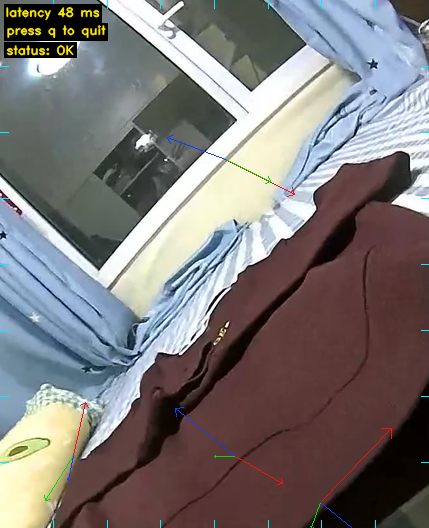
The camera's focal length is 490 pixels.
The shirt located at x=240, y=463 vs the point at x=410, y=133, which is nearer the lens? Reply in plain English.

Closer: the shirt located at x=240, y=463

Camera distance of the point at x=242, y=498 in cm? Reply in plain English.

22.1 centimeters from the camera.

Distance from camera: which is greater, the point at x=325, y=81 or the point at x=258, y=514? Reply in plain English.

That's the point at x=325, y=81.

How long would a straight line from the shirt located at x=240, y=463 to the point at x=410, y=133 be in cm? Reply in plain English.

Straight line: 59.5 centimeters.

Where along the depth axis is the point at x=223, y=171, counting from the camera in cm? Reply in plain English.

Looks like 171.6 centimeters.

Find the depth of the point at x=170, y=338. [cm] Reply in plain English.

117.8 centimeters.

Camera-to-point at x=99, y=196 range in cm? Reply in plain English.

I'd say 186.3 centimeters.

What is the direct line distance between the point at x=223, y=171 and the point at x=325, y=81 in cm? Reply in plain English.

Just about 47.8 centimeters.

